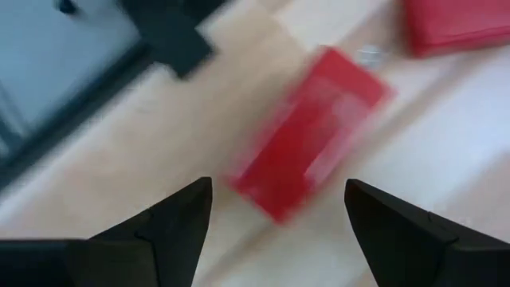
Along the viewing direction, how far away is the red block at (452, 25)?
109 mm.

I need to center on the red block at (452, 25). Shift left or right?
Right.

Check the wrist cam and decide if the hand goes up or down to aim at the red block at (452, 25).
Up.

